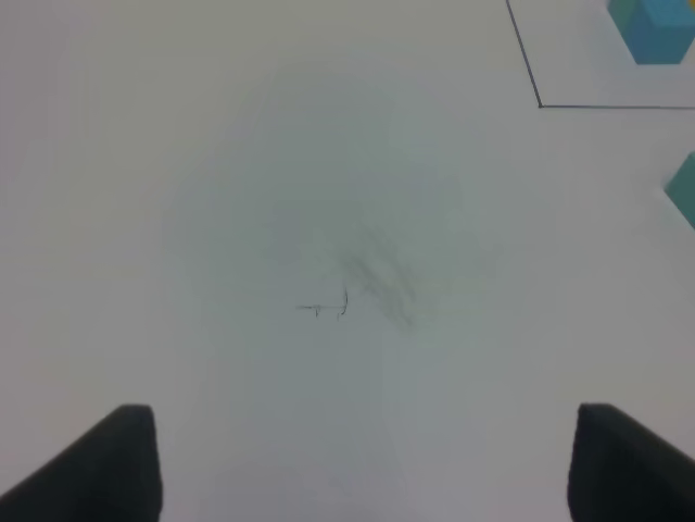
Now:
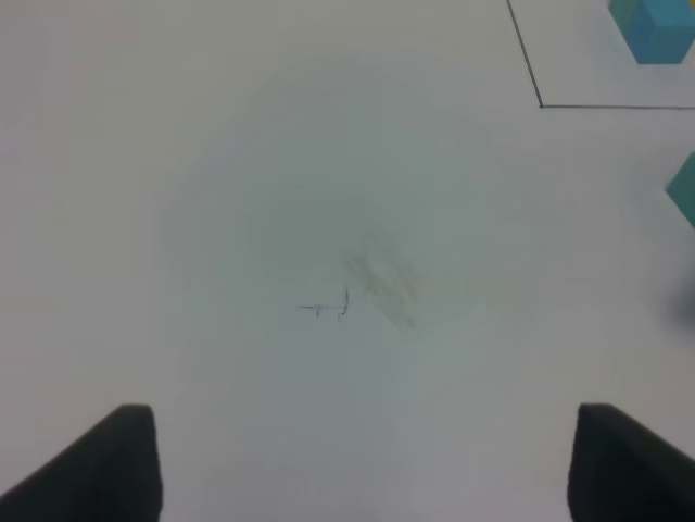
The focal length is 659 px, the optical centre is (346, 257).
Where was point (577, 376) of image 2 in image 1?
[576, 376]
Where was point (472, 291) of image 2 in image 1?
[472, 292]
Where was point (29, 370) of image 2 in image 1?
[29, 370]
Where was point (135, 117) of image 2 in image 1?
[134, 119]
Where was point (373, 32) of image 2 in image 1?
[372, 33]
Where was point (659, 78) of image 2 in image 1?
[658, 79]
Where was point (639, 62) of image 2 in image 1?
[637, 62]
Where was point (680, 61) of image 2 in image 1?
[679, 61]
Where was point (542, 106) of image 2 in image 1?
[541, 106]
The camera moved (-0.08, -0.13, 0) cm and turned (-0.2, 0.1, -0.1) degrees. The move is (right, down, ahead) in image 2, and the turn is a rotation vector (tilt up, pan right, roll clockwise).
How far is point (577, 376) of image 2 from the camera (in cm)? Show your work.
Same point in image 1: (576, 376)
Lens distortion: small
Without the rotation = (576, 376) rotated by (0.2, -0.1, 0.1) degrees = (574, 374)
Parallax in x = 574 - 577 = -3 px, too small to triangulate
Estimated depth ~ 35.5 cm
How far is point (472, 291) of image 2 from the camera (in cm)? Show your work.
Same point in image 1: (472, 292)
Lens distortion: small
Without the rotation = (472, 292) rotated by (0.2, -0.1, 0.1) degrees = (471, 290)
Parallax in x = 471 - 472 = -1 px, too small to triangulate
Estimated depth ~ 38.3 cm
